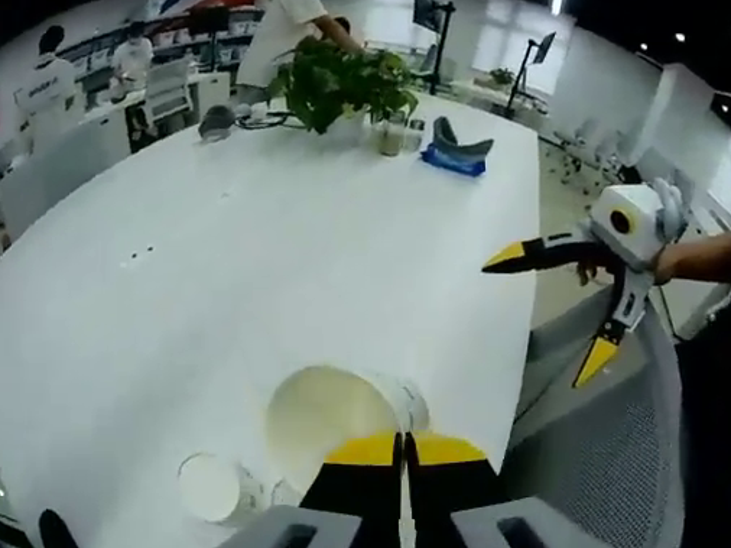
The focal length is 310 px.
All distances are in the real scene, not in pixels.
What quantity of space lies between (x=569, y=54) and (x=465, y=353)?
5633 millimetres

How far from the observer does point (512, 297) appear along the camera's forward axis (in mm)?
434

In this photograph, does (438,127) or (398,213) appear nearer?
(398,213)

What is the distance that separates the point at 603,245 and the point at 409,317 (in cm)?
25.0

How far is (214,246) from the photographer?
453mm

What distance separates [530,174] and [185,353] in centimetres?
103.3

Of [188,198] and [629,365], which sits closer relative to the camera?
[629,365]

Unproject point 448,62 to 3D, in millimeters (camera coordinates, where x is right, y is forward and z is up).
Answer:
(1172, 3784, 3289)

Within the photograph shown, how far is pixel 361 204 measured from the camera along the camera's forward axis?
0.58 metres

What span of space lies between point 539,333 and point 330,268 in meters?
0.32

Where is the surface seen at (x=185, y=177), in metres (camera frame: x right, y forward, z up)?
(-0.442, 0.625, 0.235)

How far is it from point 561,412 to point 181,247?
0.64m

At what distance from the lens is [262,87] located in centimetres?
119.8

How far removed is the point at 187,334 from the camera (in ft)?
1.09

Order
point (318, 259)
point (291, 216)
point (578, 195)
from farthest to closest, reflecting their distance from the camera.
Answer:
1. point (578, 195)
2. point (291, 216)
3. point (318, 259)

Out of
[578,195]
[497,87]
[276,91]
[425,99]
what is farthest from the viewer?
[497,87]

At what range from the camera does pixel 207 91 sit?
229.3 centimetres

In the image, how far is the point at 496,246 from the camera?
526 millimetres

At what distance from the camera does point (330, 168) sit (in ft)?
2.24

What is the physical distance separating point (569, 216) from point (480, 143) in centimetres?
247.9

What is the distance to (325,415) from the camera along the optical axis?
0.12m

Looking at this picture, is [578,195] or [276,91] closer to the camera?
[276,91]

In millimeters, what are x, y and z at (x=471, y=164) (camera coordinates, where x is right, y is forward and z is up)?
(274, 737, 294)
